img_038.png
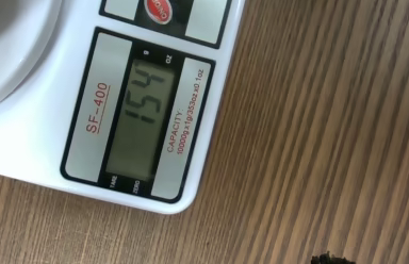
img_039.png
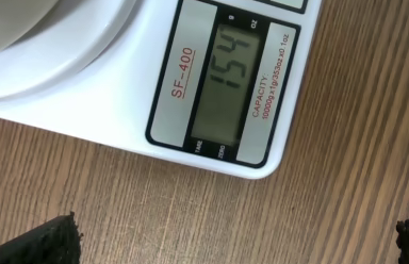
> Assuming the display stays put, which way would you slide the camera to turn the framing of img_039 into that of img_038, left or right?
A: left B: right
B
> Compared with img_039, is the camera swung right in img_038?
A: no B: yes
B
